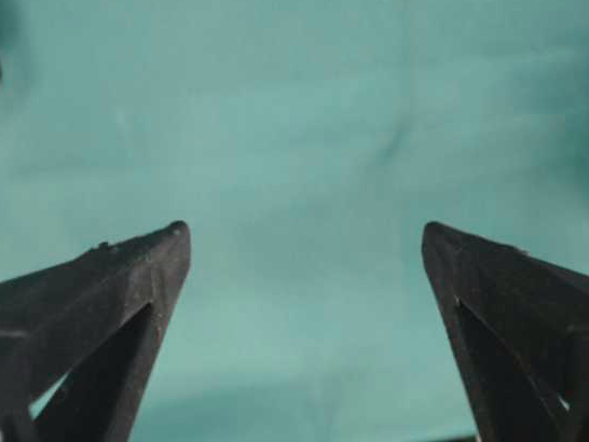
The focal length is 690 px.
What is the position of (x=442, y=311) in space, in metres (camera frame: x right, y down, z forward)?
(0.032, 0.020, 0.149)

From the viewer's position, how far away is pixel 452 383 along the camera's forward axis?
17.24 inches

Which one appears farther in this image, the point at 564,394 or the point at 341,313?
the point at 341,313

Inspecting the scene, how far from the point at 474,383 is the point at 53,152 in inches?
10.16

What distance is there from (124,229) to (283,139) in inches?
3.75

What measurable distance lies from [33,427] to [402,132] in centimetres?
27.5

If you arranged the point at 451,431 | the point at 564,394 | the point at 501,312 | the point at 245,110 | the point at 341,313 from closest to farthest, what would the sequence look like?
the point at 564,394, the point at 501,312, the point at 245,110, the point at 341,313, the point at 451,431

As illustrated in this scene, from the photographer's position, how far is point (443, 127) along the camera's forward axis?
347 millimetres

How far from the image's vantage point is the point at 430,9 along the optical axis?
1.028 ft

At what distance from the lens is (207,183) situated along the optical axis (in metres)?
0.349

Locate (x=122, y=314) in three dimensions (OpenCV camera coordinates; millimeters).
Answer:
(-32, 17, 128)

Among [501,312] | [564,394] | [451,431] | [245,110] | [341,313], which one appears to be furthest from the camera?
[451,431]

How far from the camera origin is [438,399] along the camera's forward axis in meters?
0.444

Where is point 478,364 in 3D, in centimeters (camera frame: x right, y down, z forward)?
(3.5, 2.8, 13.3)

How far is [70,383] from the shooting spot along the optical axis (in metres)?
0.133

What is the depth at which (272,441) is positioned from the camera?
1.470 feet

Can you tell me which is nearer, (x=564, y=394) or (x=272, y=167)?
(x=564, y=394)

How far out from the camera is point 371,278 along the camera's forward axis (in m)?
0.391

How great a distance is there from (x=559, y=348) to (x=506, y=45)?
0.865 feet

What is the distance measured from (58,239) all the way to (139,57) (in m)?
0.108

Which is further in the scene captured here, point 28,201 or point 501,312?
point 28,201

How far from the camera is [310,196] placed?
359mm

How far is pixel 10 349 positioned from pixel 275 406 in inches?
14.03
